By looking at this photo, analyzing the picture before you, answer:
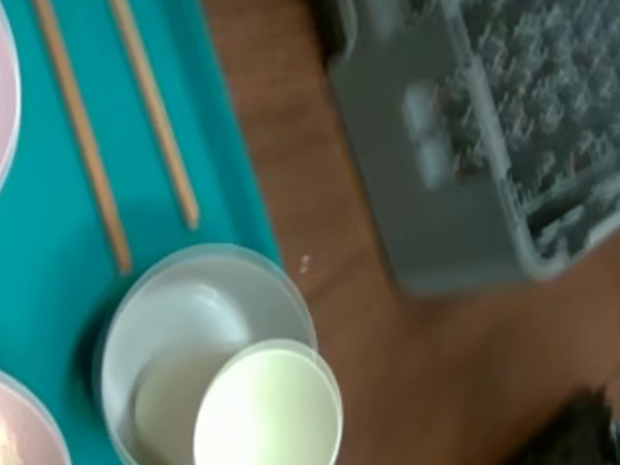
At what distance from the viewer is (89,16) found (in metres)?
0.331

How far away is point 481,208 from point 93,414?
0.246 meters

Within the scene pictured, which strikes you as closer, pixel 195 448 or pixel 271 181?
pixel 195 448

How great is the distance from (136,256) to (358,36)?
0.647 feet

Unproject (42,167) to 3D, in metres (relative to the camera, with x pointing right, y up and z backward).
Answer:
(-0.131, 0.032, -0.306)

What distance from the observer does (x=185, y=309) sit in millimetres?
339

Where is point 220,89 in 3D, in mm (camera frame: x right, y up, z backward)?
(-51, 81, -362)

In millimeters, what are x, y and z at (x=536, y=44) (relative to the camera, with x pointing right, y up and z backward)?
(182, 152, -531)

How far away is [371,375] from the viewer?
42.9cm

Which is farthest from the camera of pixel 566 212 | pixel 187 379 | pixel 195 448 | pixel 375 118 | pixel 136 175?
pixel 566 212

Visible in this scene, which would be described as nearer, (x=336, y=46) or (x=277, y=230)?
(x=277, y=230)

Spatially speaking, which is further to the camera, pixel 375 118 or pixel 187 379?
pixel 375 118

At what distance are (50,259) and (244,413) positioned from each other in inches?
4.83

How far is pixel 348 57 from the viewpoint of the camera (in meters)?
0.418

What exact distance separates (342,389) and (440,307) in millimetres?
112

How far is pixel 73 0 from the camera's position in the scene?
0.326 metres

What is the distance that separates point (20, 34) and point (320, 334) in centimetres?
24.1

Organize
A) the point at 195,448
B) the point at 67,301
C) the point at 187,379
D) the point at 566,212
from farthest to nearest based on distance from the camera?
the point at 566,212 → the point at 67,301 → the point at 187,379 → the point at 195,448

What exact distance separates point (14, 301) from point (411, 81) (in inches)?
10.00

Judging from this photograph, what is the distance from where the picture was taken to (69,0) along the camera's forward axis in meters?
0.325

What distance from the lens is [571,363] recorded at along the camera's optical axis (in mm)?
579

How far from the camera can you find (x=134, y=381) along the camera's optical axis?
0.313 m

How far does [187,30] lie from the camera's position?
357mm
